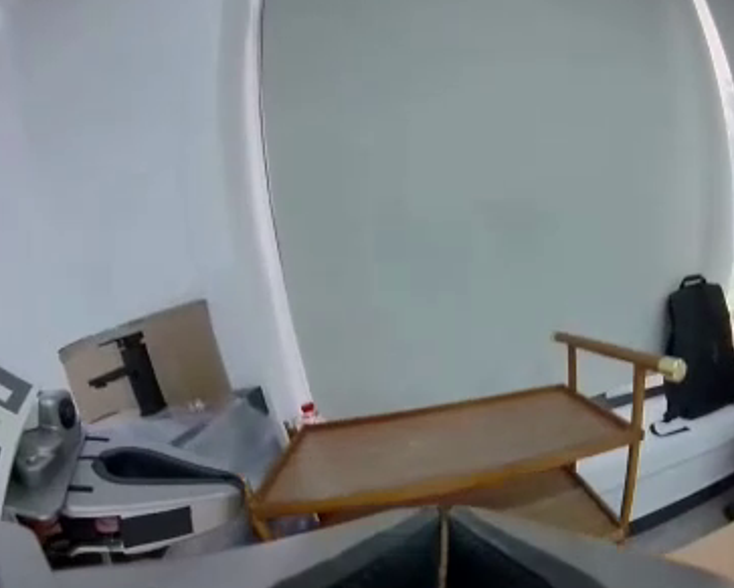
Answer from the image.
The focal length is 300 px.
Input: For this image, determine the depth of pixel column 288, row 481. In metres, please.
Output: 0.487 m
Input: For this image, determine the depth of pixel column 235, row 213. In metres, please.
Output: 0.735 m
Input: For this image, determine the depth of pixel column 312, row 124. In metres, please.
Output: 0.889 m
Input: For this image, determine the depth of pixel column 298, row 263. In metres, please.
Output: 0.915 m
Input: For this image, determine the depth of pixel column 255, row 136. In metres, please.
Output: 0.868 m
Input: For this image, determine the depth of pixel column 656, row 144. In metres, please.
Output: 0.777 m
